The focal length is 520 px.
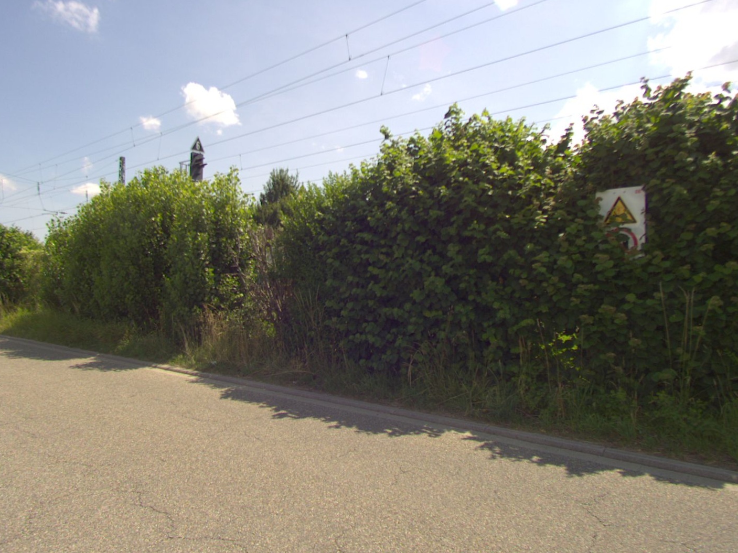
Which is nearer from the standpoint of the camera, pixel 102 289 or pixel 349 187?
pixel 349 187

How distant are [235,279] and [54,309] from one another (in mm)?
6299

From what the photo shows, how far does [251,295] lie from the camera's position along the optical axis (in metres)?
9.78

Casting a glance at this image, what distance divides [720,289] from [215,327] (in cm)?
702

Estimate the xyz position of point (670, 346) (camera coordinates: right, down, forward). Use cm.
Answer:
(298, 68, 558)

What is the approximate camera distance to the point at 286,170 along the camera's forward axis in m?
41.4

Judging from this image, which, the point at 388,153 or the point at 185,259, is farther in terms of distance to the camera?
the point at 185,259

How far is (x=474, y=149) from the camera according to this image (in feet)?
21.8

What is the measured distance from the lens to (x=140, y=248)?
10.3m

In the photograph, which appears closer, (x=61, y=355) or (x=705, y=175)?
(x=705, y=175)

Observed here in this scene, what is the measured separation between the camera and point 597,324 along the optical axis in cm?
583

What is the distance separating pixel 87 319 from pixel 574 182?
10716 mm

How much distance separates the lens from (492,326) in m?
6.19

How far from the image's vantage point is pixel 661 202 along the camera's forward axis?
582cm

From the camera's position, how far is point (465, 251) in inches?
266

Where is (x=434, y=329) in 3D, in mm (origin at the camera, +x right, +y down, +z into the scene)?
(776, 623, 6492)

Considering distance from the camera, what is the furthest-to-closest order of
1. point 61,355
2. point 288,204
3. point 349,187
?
1. point 61,355
2. point 288,204
3. point 349,187

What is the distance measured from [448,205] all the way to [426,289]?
1.08 m

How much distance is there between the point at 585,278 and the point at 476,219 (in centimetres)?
139

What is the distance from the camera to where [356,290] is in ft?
22.5

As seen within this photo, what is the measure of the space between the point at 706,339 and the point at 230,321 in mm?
6694

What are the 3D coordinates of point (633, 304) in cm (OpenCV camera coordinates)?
(269, 27, 568)

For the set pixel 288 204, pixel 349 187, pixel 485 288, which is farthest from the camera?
pixel 288 204
